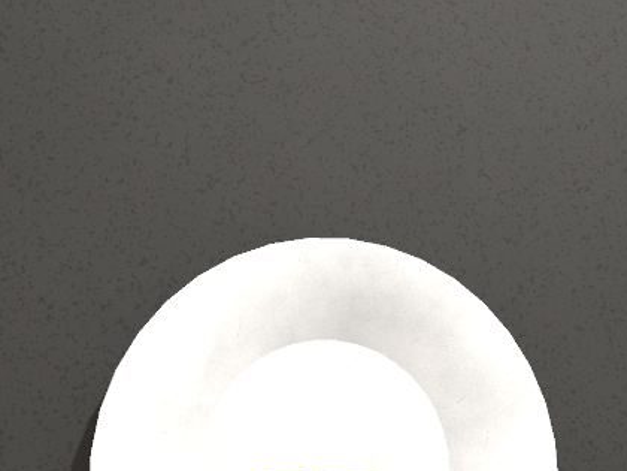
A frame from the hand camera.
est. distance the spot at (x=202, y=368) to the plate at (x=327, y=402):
5 centimeters.
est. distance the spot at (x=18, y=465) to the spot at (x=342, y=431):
12 centimeters.
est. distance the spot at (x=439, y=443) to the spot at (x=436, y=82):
15 centimeters.
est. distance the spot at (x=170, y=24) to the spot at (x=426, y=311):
16 centimeters.
